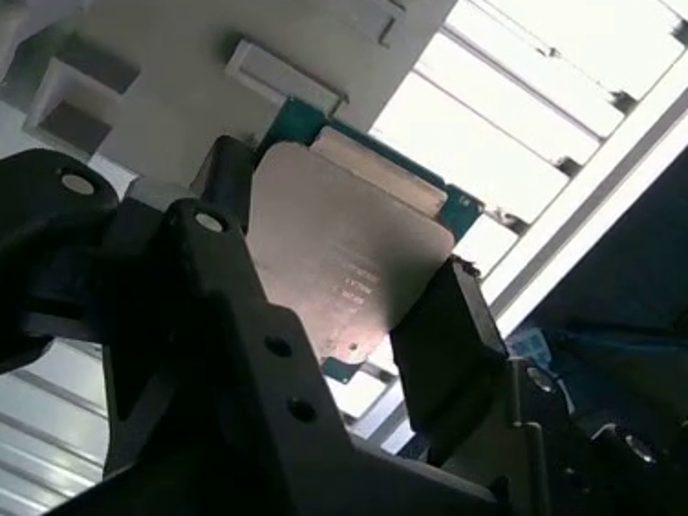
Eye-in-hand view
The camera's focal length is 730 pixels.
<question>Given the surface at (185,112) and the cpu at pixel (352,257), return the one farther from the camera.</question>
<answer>the surface at (185,112)</answer>
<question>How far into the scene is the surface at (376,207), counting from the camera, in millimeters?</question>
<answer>~139 mm</answer>
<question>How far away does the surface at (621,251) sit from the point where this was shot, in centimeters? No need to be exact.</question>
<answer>~128 cm</answer>
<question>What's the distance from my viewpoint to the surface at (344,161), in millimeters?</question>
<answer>~136 mm</answer>
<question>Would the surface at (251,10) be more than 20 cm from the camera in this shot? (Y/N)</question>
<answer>Y</answer>
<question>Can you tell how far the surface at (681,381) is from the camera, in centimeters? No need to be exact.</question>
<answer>~143 cm</answer>
